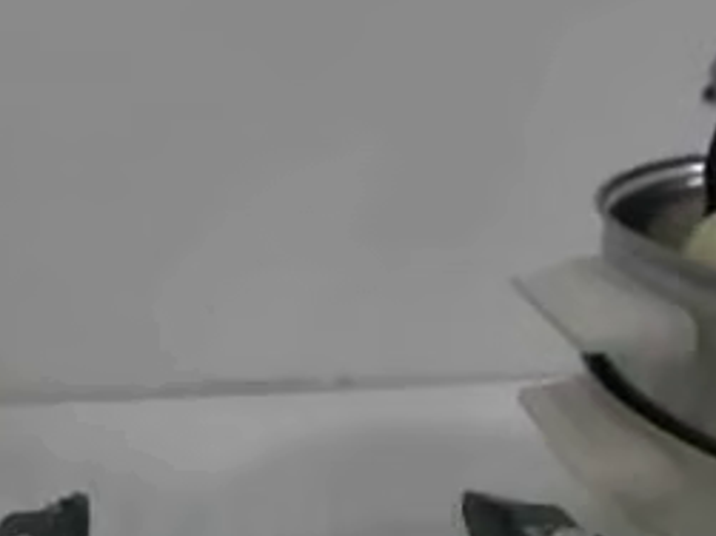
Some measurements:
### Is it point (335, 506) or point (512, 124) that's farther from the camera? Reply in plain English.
Point (512, 124) is farther.

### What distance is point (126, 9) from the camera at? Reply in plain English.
Around 26.3 inches.

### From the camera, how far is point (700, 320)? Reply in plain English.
It's about 14.4 inches away.

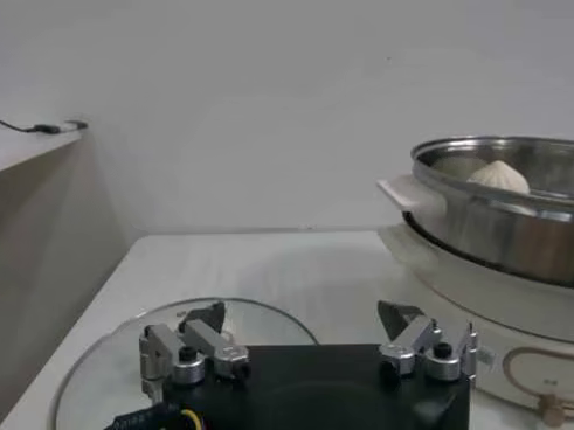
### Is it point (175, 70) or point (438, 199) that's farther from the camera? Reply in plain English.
Point (175, 70) is farther.

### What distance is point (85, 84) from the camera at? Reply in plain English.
Around 26.4 inches.

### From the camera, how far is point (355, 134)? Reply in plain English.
It's about 28.2 inches away.

